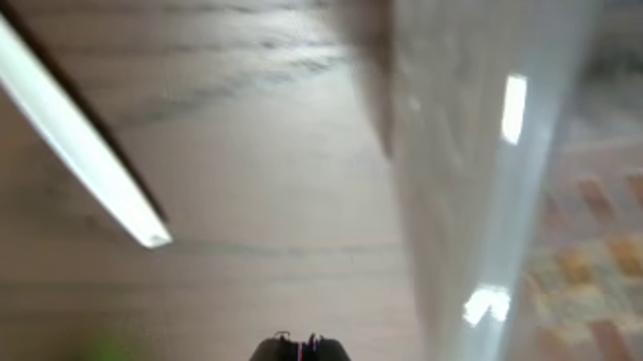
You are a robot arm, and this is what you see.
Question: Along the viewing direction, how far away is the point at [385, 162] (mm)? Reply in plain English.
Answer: 178 millimetres.

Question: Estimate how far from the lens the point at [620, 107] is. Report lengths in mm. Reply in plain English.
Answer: That's 172 millimetres.

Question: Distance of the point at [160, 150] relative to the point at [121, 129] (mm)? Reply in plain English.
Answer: Straight line: 12 millimetres.

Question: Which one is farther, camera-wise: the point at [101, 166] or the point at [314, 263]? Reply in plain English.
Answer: Farther: the point at [314, 263]

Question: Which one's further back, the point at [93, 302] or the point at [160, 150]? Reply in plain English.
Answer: The point at [93, 302] is farther.

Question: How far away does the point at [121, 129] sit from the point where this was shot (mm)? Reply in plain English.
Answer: Roughly 158 millimetres.

